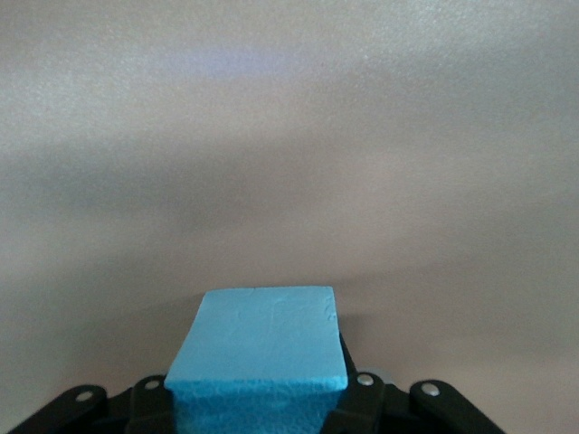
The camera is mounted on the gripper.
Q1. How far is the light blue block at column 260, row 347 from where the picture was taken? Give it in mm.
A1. 121

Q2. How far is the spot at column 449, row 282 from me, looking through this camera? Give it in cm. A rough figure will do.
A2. 16

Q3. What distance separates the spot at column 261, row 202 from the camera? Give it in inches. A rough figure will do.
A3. 6

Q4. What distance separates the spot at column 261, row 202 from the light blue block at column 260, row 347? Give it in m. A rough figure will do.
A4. 0.06

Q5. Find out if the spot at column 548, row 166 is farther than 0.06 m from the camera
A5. Yes.

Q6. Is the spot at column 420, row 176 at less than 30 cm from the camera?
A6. Yes.

